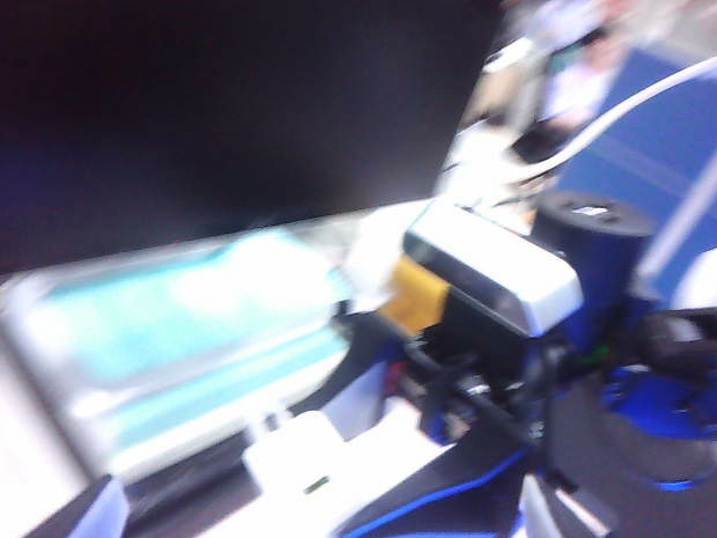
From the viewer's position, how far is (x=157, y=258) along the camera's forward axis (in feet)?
1.540

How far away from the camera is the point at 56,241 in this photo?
0.946 ft

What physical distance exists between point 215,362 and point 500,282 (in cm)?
25.9

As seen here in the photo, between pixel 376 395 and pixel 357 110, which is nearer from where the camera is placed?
pixel 376 395

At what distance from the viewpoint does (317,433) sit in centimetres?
21.4

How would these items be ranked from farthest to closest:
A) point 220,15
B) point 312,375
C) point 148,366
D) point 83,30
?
point 312,375, point 148,366, point 220,15, point 83,30

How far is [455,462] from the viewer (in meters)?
0.210

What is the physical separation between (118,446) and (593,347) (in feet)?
0.981

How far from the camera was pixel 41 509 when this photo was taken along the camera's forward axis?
1.207ft

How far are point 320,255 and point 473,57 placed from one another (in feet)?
1.109

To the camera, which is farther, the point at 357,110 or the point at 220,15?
the point at 357,110

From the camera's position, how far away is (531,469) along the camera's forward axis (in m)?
0.213

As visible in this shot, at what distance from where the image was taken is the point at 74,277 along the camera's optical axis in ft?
1.380

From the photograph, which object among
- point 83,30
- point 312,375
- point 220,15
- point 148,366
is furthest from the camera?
point 312,375

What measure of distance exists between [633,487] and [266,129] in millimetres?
525

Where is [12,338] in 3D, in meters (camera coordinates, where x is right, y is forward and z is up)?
(-0.273, 0.423, -0.055)

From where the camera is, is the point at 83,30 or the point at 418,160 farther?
the point at 418,160

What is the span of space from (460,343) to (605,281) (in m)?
0.082

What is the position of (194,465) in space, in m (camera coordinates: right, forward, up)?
(-0.116, 0.378, -0.140)

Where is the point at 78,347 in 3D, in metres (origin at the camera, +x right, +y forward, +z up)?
(-0.191, 0.365, -0.054)

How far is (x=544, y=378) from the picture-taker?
252 mm

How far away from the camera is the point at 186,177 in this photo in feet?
1.053

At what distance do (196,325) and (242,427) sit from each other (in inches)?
3.47
